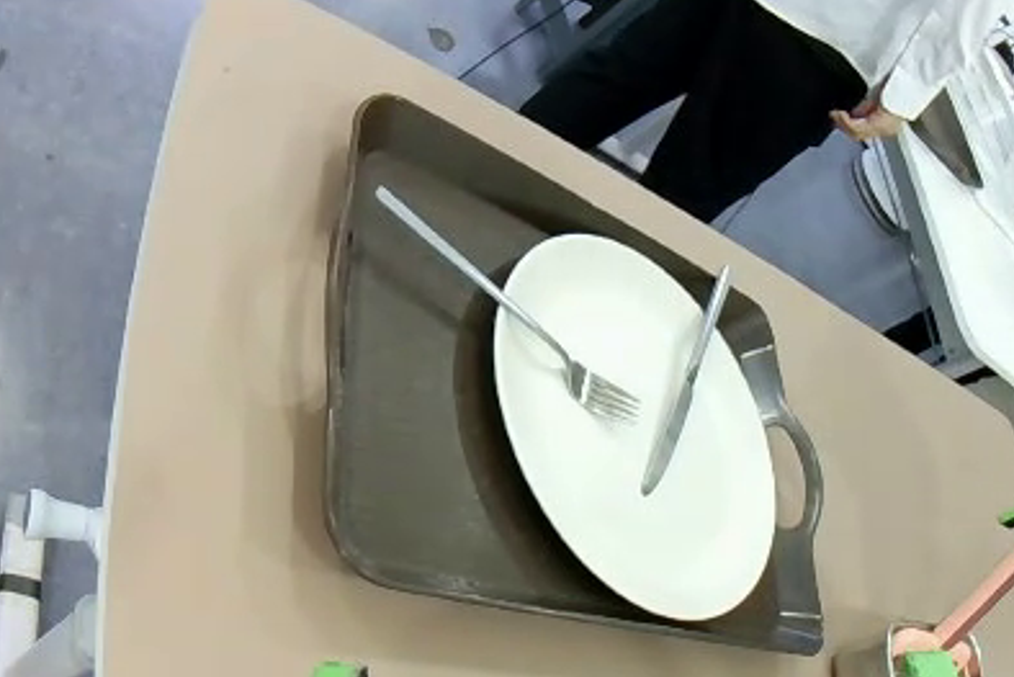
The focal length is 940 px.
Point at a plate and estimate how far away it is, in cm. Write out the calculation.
Position in the image: (683, 549)
Edges: (543, 242), (727, 610)
Span in the image = √((727 − 543)² + (610 − 242)²) = 411 px
Real span ≈ 25.2 cm
Distance = focal length × real span ÷ span in the image = 940 × 25.2 ÷ 411 = 57.6 cm
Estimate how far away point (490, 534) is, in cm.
47.9
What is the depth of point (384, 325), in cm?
47.5
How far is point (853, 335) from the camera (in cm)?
92.9
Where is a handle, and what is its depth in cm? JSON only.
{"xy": [420, 227], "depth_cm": 48.5}
